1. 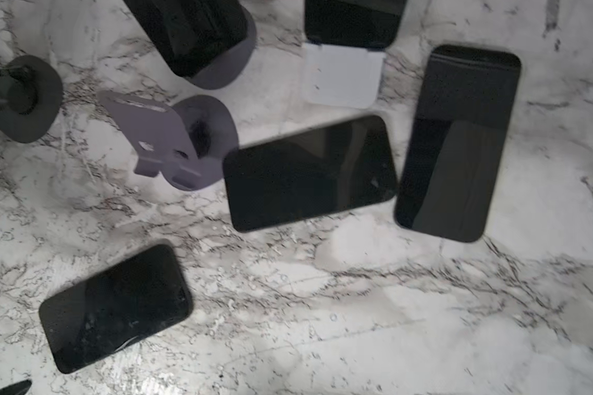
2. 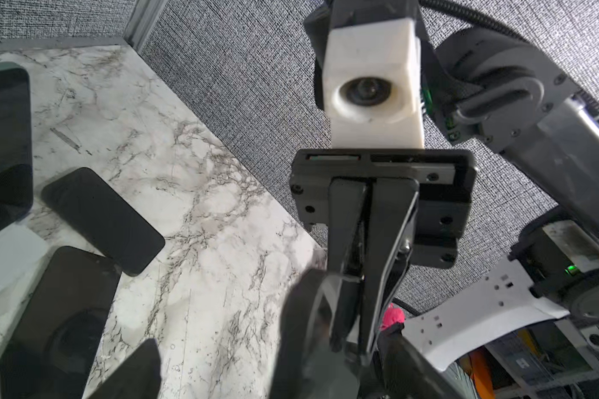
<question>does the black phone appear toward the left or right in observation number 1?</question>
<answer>left</answer>
